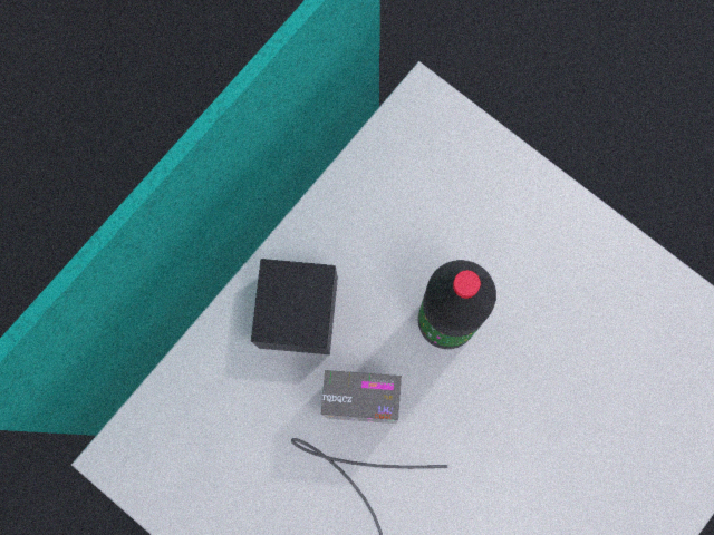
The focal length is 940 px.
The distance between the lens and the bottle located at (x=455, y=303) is 1.12 meters.
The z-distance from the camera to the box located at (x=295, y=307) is 1.31 meters.
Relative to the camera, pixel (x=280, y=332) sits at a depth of 1.30 meters.
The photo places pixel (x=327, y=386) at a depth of 1.21 meters.
